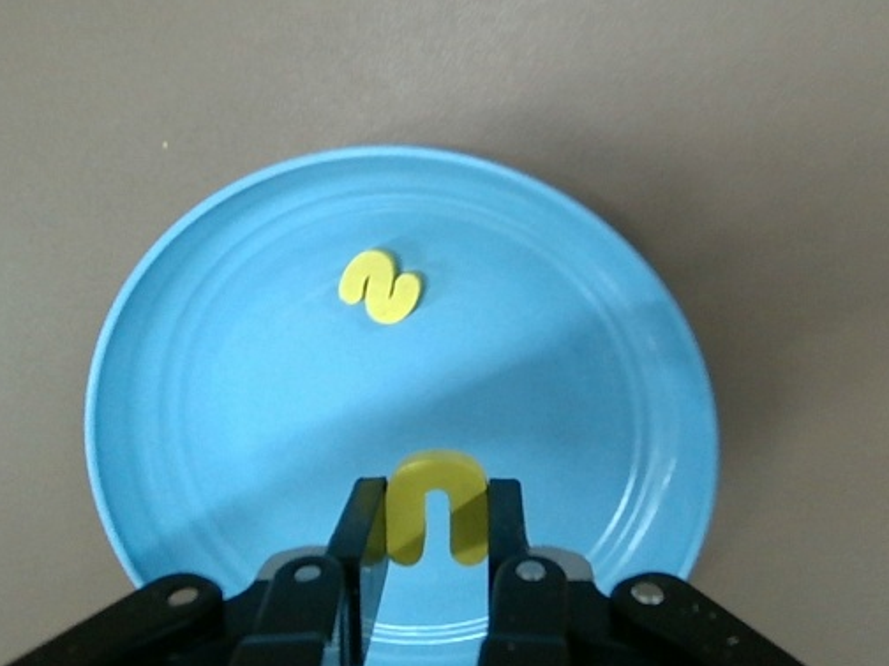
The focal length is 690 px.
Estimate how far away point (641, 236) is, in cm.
21.8
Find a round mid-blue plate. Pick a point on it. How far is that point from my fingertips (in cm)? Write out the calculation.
Where the fingertips would meet: pixel (435, 517), depth ≈ 16.4 cm
Round mid-blue plate: pixel (247, 392), depth ≈ 22.8 cm
Ahead = object depth − fingertip depth = 22.8 − 16.4 = 6.4 cm
Right of the fingertips ≈ -6.7 cm
Down from the fingertips ≈ -1.8 cm
Total distance = √(ahead² + right² + down²) = √(6.4² + (-6.7)² + (-1.8)²) = 9.4 cm
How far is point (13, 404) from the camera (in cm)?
24.0
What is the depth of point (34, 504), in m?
0.25
